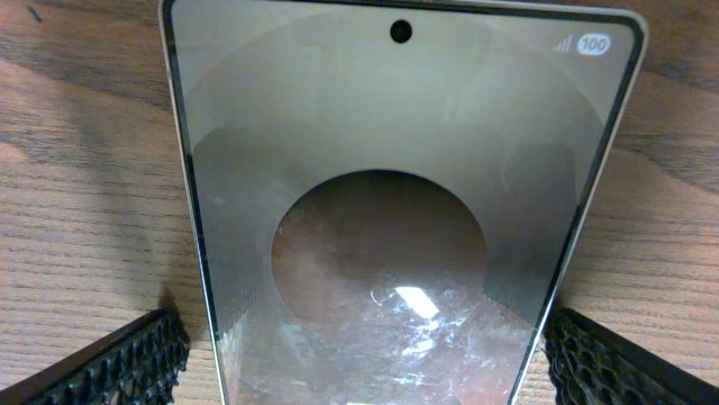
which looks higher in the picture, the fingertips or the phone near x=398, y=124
the phone near x=398, y=124

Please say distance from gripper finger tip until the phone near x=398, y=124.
5.6 centimetres

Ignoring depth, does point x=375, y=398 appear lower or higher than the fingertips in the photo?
lower

